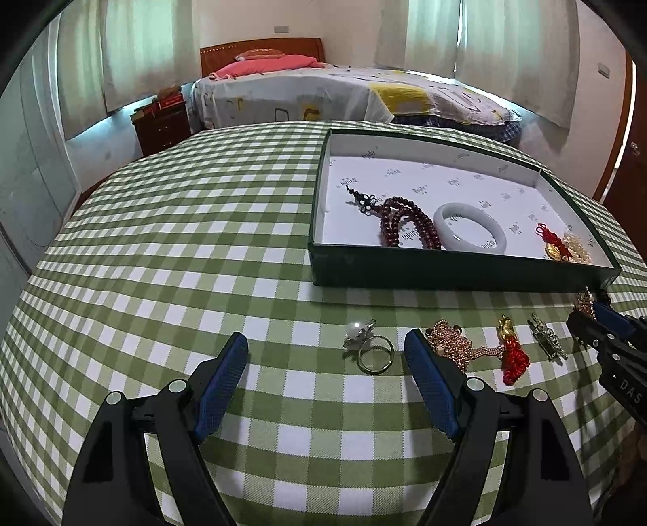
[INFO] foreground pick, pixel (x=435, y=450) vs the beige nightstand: No beige nightstand visible
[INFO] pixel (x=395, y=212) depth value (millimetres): 196
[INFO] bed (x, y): (x=344, y=96)
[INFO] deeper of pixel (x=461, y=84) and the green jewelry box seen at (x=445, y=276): pixel (x=461, y=84)
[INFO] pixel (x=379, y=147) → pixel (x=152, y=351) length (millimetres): 305
